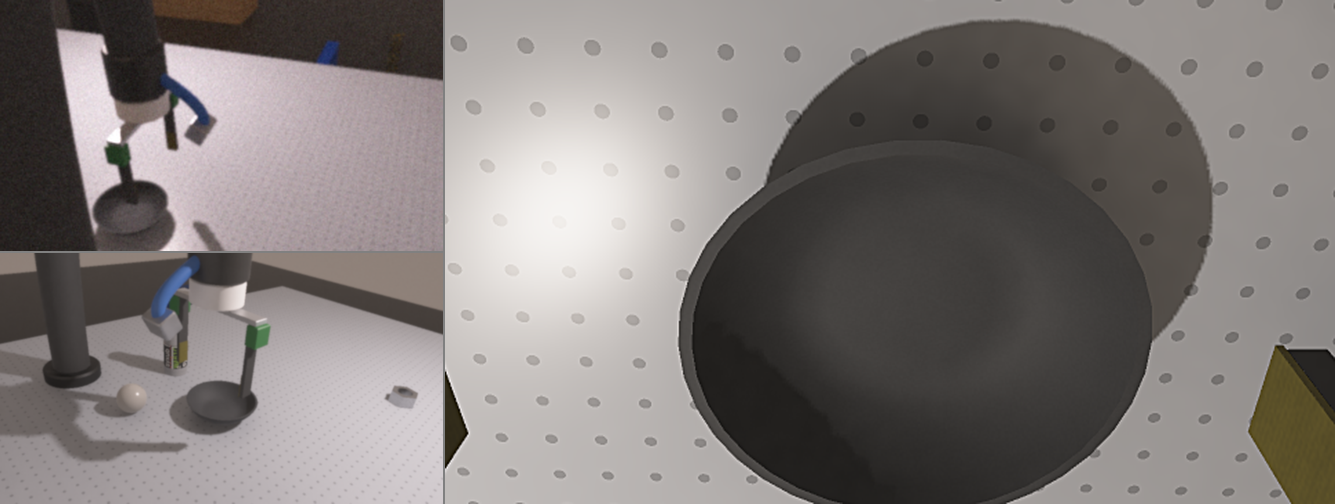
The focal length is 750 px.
real distance the point at (x=925, y=19) to the bowl located at (x=914, y=329) (cm)	7.8
real distance the point at (x=976, y=141) to the point at (x=822, y=109) (cm)	3.6
real distance the point at (x=749, y=146) to the point at (x=965, y=252) (cm)	5.7
real distance the point at (x=1160, y=492) to the point at (x=734, y=90) (cm)	17.3
the point at (x=734, y=90) camera depth (cm)	16.4
nearer to lens (the bowl located at (x=914, y=329) / the point at (x=822, y=109))	point at (x=822, y=109)
distance from camera to the point at (x=1160, y=492) (cm)	23.1
